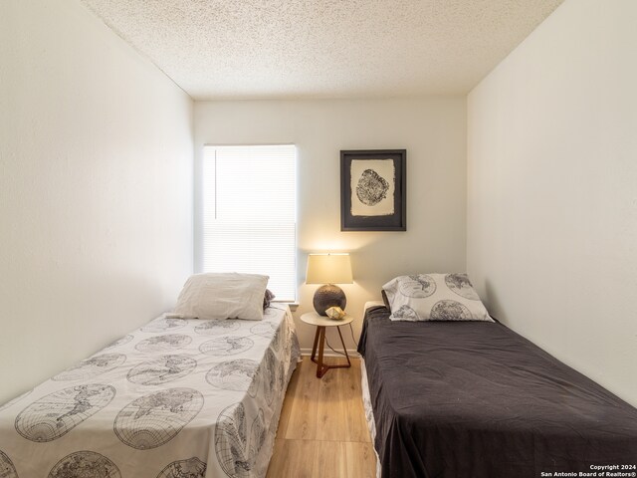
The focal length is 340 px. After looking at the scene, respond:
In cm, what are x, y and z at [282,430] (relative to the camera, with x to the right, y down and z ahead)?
(-23, 119, 211)

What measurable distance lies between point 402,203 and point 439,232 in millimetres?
445

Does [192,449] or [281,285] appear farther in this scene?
[281,285]

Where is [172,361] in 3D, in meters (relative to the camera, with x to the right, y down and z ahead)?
(-0.75, 0.64, 1.75)

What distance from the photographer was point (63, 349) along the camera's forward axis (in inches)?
67.2

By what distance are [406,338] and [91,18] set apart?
8.66ft

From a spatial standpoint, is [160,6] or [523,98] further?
[523,98]

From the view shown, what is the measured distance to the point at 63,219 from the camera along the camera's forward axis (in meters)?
1.70

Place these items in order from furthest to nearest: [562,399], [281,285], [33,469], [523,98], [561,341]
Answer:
[281,285]
[523,98]
[561,341]
[562,399]
[33,469]

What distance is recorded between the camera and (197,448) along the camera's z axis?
1181mm

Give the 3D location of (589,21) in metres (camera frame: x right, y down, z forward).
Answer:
(1.31, -1.05, 1.64)

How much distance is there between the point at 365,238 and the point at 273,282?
989 mm

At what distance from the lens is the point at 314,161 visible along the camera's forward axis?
127 inches

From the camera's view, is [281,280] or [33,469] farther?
[281,280]

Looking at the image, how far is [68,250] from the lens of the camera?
1.73 meters

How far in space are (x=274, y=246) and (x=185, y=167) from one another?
1.09m

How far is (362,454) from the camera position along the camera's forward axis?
189cm

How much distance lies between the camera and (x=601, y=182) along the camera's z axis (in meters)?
1.58

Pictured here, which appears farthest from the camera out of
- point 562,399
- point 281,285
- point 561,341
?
point 281,285

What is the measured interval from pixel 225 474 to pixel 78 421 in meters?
0.57

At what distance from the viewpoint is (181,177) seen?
3043 millimetres

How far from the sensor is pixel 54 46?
164 cm

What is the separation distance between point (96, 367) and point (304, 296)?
6.11ft
